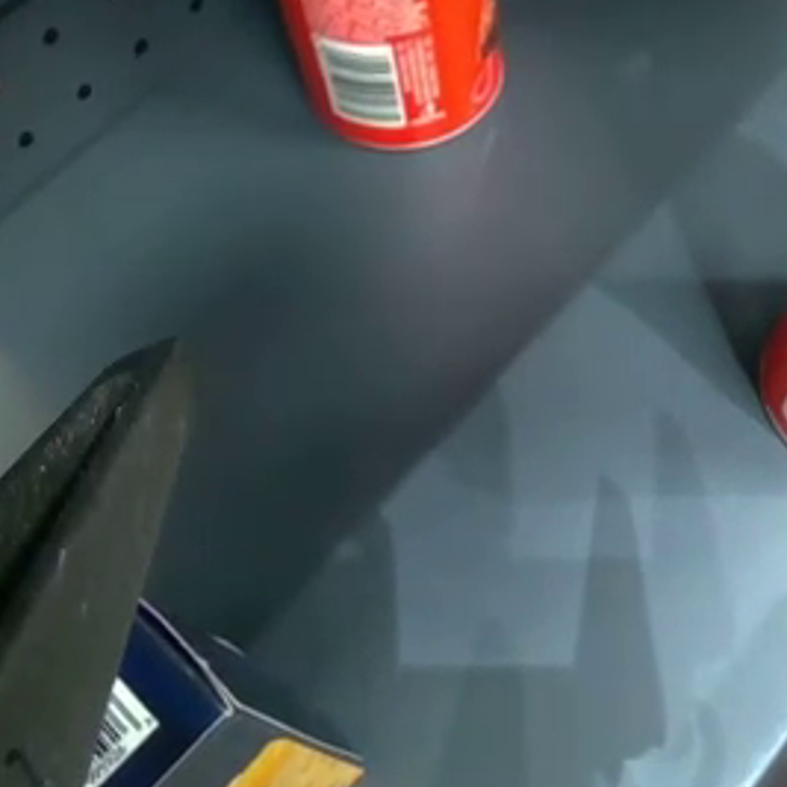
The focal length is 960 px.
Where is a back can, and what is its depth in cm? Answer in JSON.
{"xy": [390, 7], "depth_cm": 26.8}
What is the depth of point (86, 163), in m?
0.32
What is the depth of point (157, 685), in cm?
17.4
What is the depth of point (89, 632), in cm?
9.3
